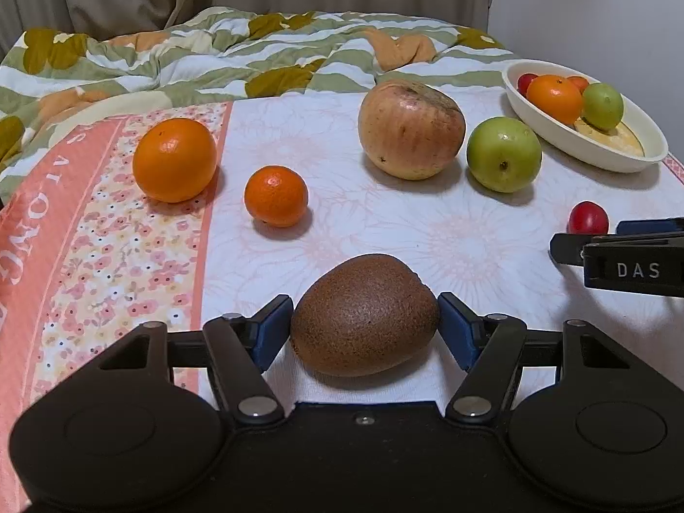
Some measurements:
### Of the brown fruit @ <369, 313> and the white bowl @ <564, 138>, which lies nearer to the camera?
The brown fruit.

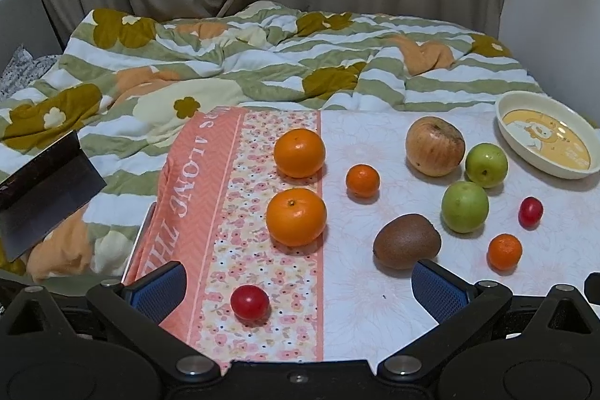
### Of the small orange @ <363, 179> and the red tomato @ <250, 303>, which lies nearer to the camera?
The red tomato.

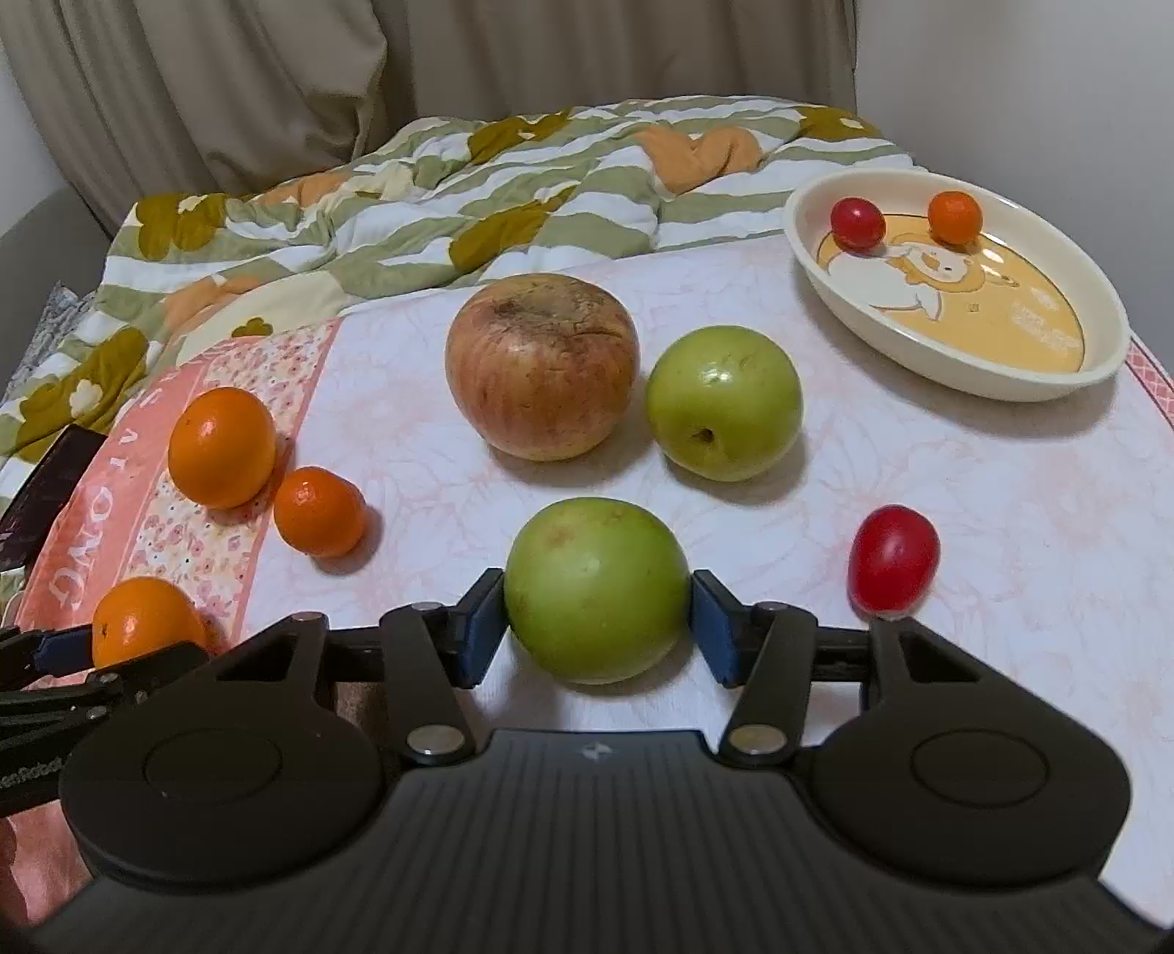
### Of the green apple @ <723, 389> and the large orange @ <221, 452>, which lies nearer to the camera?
The green apple.

